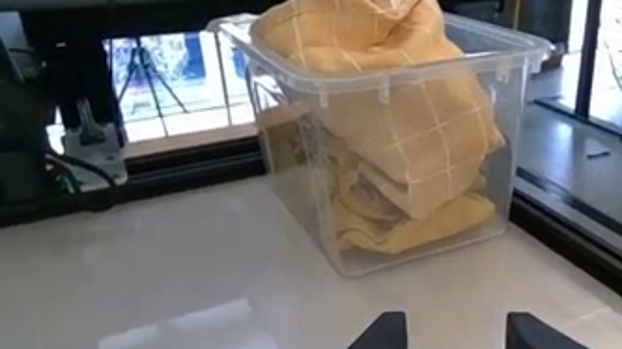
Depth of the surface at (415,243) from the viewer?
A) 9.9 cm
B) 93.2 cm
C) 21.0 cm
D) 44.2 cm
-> D) 44.2 cm
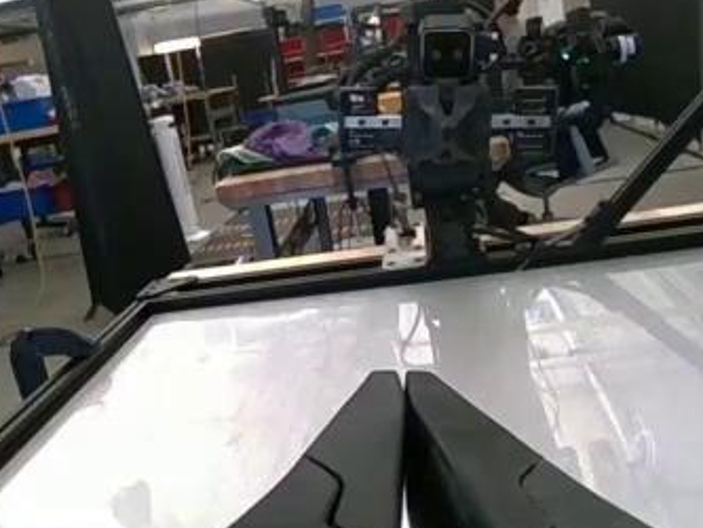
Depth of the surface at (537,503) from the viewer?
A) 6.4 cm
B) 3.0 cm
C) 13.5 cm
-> A) 6.4 cm
